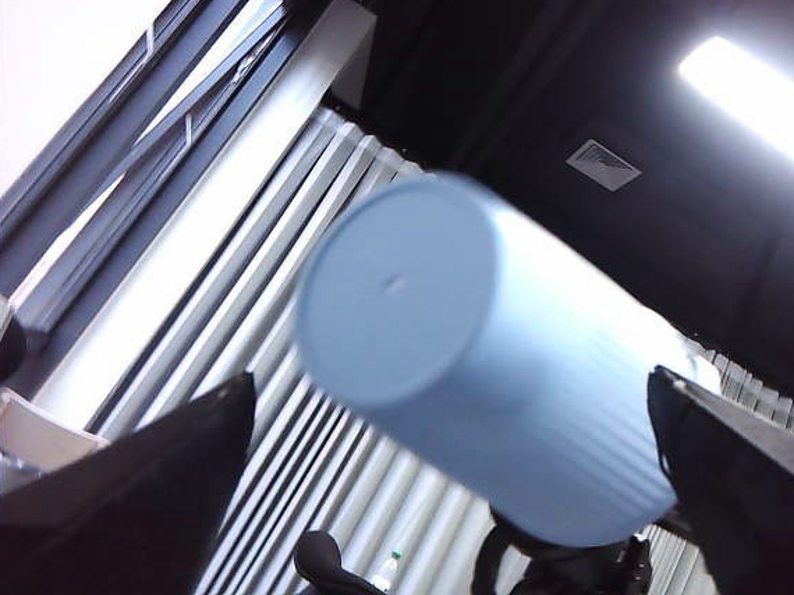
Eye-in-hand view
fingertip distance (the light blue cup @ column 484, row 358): 1.4 centimeters
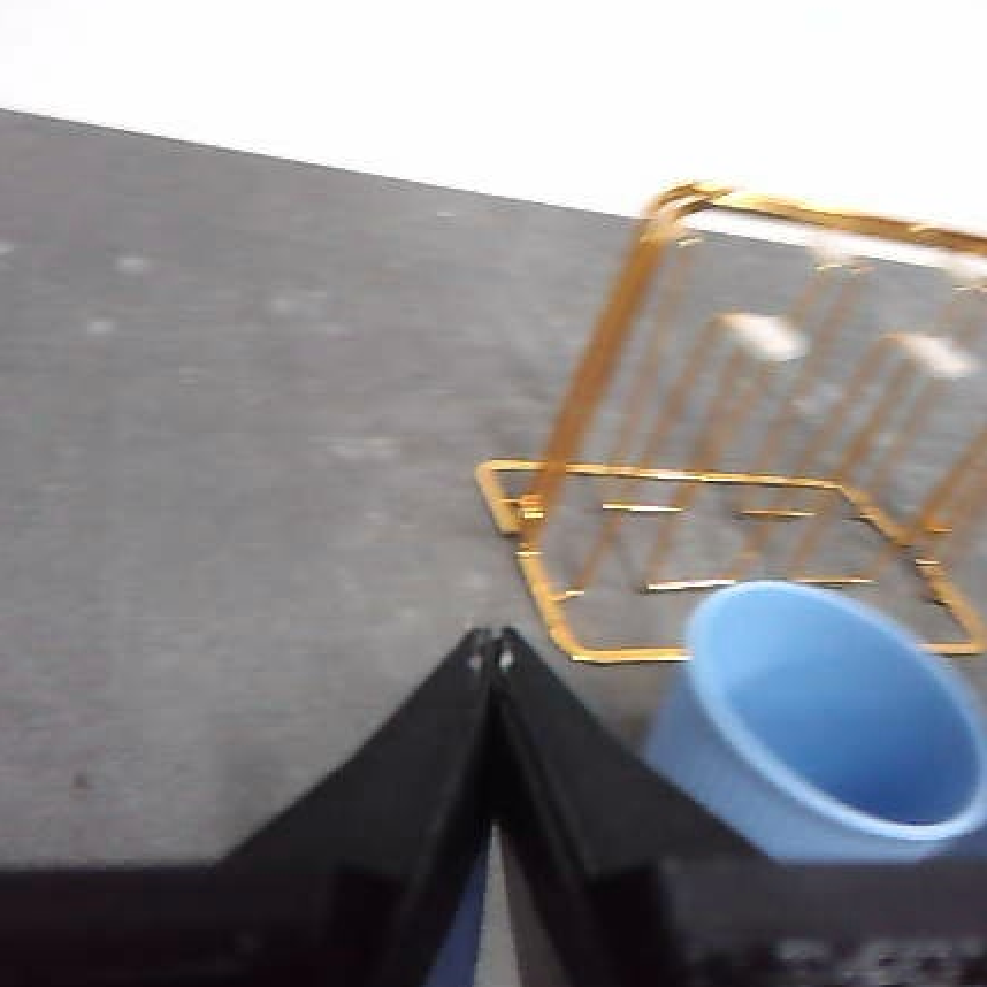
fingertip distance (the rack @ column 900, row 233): 32.8 centimeters
